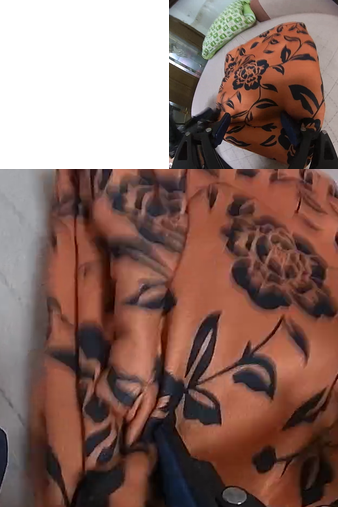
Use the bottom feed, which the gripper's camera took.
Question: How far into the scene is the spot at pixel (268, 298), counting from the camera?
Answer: 5.9 inches, roughly.

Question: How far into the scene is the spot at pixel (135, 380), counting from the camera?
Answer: 4.6 inches, roughly.

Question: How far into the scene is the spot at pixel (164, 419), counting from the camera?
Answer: 4.7 inches, roughly.

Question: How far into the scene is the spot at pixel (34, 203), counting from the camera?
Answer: 8.1 inches, roughly.

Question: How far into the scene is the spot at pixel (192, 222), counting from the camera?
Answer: 6.3 inches, roughly.

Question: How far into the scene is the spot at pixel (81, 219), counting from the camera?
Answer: 6.3 inches, roughly.

